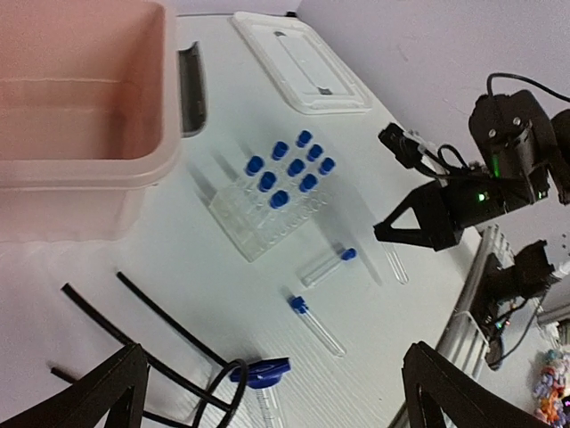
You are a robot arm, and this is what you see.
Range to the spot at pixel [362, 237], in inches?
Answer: 16
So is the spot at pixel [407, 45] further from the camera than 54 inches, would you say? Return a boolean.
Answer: false
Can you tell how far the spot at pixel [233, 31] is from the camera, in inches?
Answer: 20
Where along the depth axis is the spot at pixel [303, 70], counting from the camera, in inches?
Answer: 21
